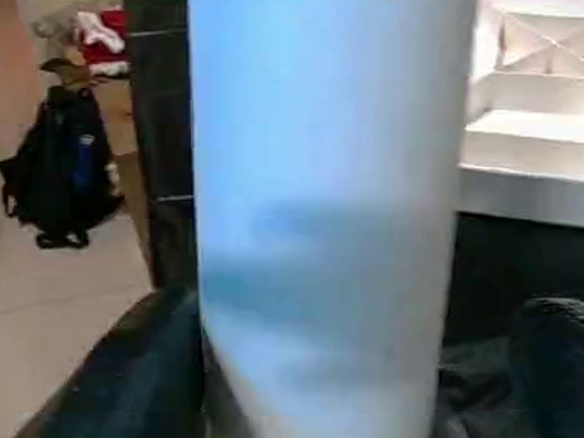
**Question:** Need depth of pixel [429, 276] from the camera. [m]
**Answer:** 0.08 metres

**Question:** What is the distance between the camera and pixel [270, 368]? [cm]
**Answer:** 8 centimetres

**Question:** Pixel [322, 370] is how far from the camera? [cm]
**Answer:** 8 centimetres

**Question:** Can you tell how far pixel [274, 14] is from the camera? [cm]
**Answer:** 7 centimetres

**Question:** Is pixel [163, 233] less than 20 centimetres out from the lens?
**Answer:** no

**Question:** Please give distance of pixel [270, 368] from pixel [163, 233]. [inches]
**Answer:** 13 inches

